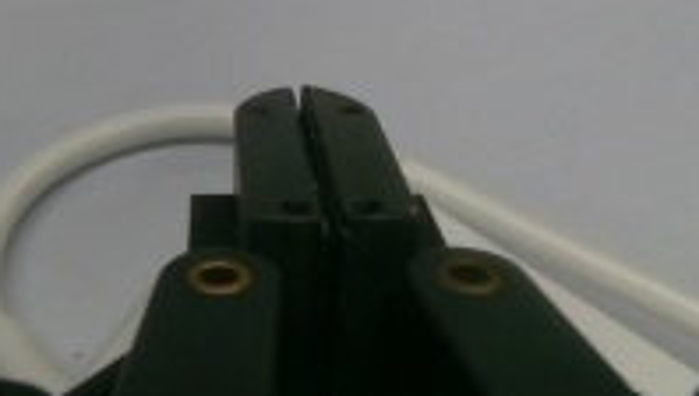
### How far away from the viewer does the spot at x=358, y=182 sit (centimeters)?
8.6 cm

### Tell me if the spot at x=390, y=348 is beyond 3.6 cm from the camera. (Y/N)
Y

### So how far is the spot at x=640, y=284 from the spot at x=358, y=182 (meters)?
0.105 m

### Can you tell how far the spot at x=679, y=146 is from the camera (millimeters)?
194 mm

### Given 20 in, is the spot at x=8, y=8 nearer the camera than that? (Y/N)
Y

